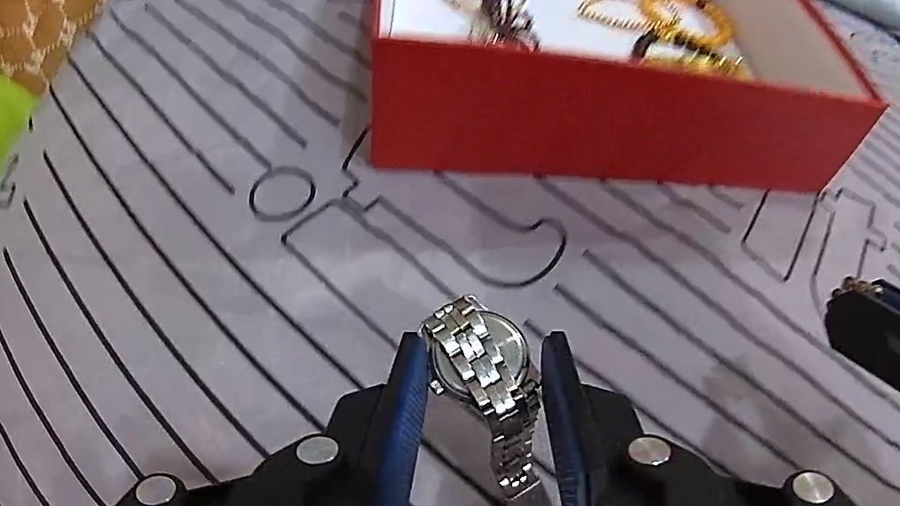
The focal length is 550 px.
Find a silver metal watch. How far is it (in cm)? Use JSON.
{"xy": [483, 363], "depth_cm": 12.1}
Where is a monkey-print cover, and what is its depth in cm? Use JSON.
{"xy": [187, 263], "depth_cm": 17.7}
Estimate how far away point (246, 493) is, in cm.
6.6
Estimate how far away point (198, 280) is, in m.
0.174
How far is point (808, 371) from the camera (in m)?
0.189
